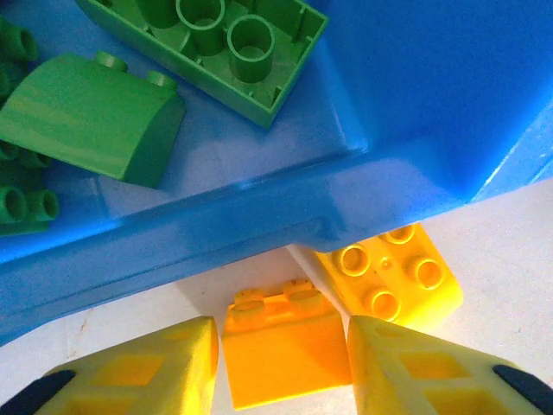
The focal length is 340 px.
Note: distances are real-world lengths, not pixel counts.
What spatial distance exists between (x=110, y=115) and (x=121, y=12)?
3.7 centimetres

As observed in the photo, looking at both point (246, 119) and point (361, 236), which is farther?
point (246, 119)

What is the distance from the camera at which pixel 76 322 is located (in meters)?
0.11

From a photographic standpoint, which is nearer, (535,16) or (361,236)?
(535,16)

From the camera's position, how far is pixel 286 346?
86 millimetres

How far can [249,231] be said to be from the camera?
62mm

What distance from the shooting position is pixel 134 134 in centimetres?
8.3

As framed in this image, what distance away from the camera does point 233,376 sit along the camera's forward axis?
0.09 meters

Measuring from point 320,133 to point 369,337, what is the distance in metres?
0.07

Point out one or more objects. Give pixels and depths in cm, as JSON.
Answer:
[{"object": "pale table", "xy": [510, 251], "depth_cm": 12.6}, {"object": "yellow four-stud brick", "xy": [394, 277], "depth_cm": 10.1}, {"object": "translucent blue plastic tray", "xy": [259, 225], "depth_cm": 6.2}]

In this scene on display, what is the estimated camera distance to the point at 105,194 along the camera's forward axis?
0.11 metres

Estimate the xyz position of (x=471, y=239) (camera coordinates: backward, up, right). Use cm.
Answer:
(-12.5, -1.2, 7.2)

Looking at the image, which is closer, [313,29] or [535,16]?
[535,16]

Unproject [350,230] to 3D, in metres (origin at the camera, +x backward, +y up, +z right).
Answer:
(-0.064, -0.004, 0.014)

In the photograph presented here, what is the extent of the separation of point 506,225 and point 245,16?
11.6 centimetres

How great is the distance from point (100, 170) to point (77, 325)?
62 mm

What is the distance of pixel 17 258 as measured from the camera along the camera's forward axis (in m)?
0.06

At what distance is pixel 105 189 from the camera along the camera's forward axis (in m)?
0.11
